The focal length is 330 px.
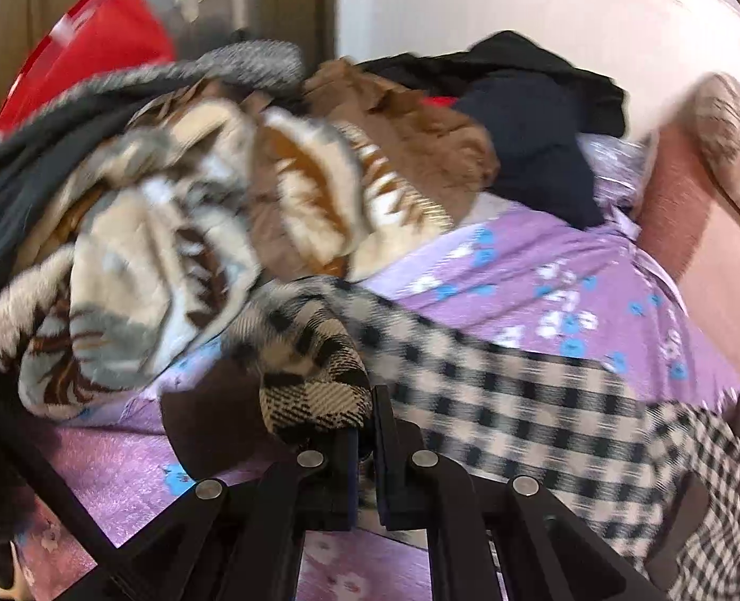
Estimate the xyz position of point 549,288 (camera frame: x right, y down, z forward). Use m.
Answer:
(0.160, -0.011, 0.259)

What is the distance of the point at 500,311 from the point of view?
240 millimetres

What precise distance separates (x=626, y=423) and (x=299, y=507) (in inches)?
7.46

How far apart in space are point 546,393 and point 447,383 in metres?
0.064

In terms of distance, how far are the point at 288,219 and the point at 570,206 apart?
30.3 centimetres

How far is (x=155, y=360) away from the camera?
16.7 cm

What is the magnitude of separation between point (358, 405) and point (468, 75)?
1.796ft

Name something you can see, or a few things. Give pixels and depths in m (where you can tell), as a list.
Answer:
- headboard [709, 199]
- black-and-cream checked garment [497, 395]: 0.184 m

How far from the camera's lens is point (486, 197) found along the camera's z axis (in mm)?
333

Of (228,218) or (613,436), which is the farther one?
(228,218)

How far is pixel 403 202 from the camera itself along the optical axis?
27.5 cm

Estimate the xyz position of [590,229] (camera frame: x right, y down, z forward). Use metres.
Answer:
(0.267, -0.087, 0.321)

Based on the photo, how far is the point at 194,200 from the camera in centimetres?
19.0

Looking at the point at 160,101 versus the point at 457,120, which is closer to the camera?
the point at 160,101

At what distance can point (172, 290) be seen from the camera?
180mm

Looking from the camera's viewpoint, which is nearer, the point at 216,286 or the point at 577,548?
the point at 577,548

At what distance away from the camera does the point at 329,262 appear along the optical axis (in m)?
0.242

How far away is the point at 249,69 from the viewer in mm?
288
